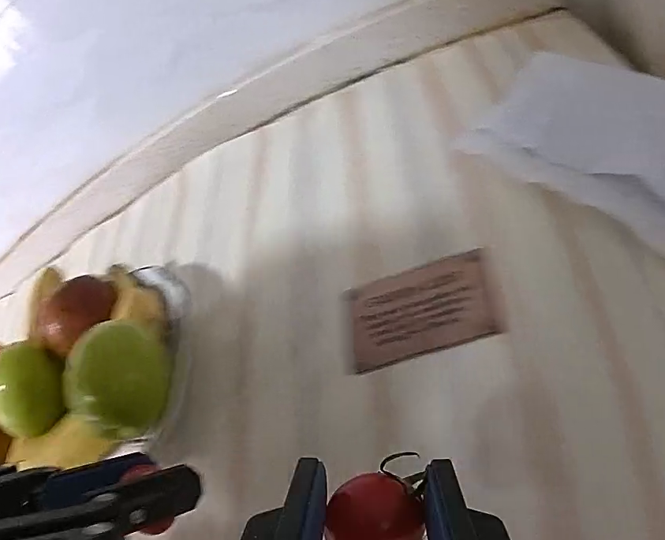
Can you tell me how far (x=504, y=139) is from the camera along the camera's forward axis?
0.241 meters

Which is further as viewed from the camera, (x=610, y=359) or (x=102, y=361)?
(x=102, y=361)

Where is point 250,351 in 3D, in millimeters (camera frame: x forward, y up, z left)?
(264, -44, 45)

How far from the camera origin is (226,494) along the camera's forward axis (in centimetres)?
21.9

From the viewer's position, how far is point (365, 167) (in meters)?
0.306

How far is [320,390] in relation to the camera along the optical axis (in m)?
0.227

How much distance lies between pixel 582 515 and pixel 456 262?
131 mm

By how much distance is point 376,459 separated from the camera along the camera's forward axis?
194 millimetres

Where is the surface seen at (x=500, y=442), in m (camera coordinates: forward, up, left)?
(0.173, -0.066, -0.065)

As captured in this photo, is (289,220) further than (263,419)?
Yes

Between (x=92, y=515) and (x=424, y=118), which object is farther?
(x=424, y=118)

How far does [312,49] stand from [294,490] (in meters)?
0.344

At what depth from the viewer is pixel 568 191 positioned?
0.685 feet

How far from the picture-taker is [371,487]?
0.116 metres

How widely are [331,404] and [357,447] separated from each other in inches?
1.05

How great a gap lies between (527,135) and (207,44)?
25.9cm

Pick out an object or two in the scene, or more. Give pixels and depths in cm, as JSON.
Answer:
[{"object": "stemmed tomato", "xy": [375, 522], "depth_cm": 11.0}]

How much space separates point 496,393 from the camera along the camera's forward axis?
0.185 m
